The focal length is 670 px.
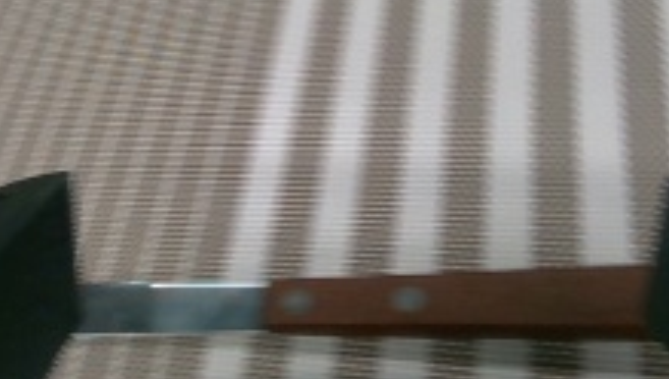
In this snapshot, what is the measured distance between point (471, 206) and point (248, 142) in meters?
0.069

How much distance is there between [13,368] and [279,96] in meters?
0.143

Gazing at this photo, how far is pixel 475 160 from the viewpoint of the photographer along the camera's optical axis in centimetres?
18.2

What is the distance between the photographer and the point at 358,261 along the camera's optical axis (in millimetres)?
177

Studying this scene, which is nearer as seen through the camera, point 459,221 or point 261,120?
point 459,221

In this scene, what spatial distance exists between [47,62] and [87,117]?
0.035m

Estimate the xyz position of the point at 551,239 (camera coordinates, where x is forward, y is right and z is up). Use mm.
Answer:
(169, 53, -12)

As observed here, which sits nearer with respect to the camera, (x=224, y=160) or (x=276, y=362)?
(x=276, y=362)

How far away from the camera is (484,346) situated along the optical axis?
16.0cm

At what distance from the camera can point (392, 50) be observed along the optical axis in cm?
20.5

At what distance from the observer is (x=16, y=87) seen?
0.232 meters

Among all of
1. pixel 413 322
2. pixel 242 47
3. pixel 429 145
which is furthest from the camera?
pixel 242 47

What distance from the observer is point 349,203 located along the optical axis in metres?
0.185

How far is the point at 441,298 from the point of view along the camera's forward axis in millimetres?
166

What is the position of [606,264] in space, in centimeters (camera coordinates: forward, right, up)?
(16.3, 6.4, -1.8)

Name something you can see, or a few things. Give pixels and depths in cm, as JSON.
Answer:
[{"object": "knife", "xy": [368, 301], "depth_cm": 16.9}]

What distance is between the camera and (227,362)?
0.562 ft

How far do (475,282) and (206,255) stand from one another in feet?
0.241
